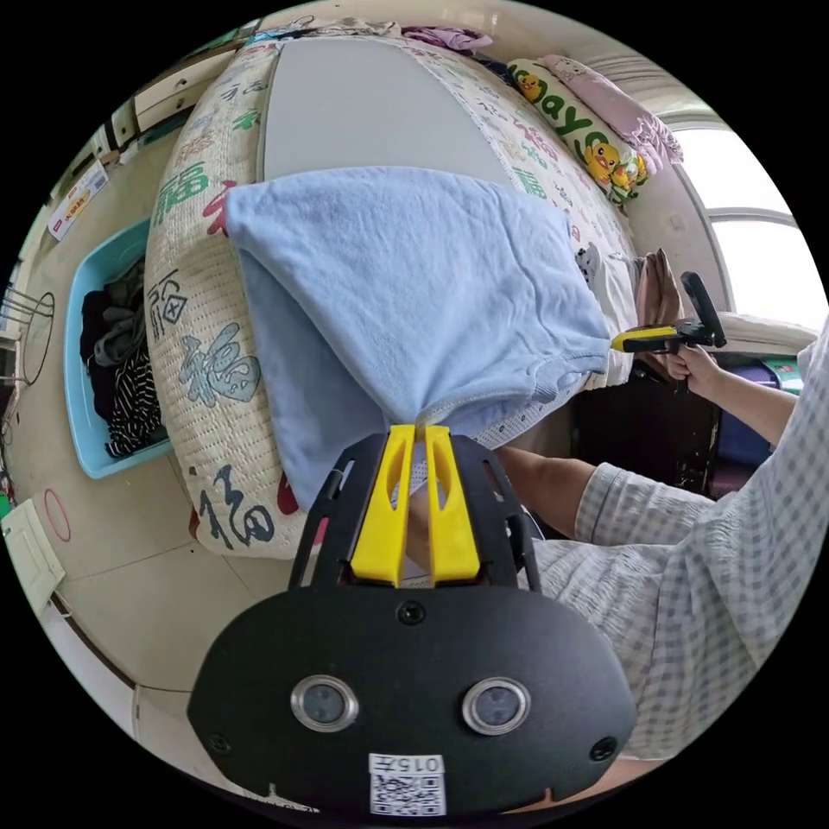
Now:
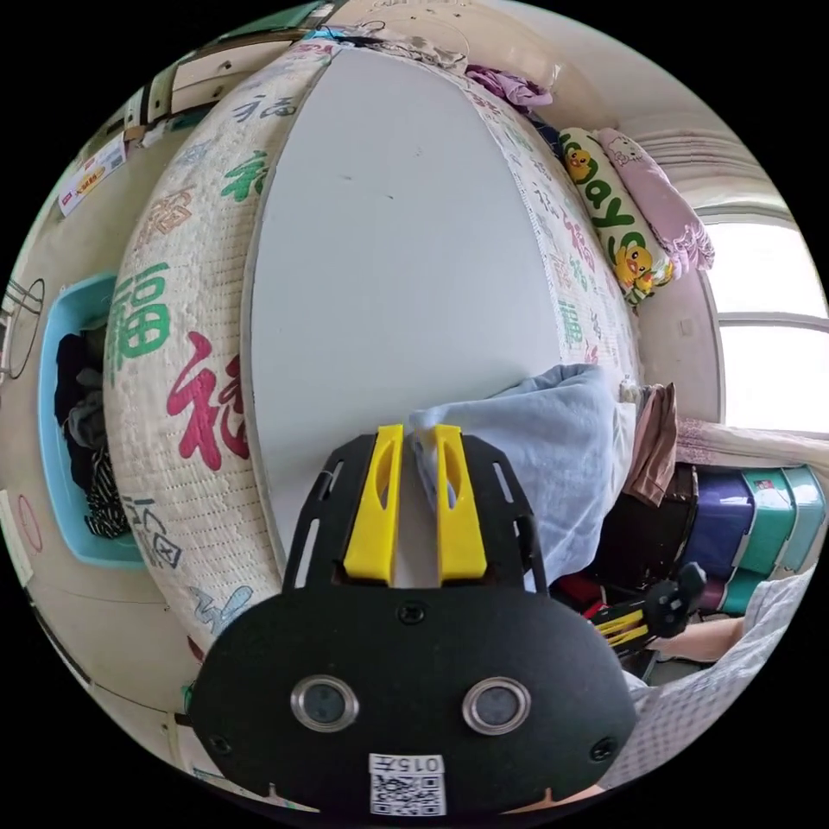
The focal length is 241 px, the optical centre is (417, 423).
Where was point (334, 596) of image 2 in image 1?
on the gripper
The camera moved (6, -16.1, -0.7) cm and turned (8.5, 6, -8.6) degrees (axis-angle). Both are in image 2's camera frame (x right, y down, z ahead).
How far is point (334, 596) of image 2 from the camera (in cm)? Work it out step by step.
Same point in image 1: it moves with the camera, so can't triangulate
Depth by eye ≈ 4.8 cm
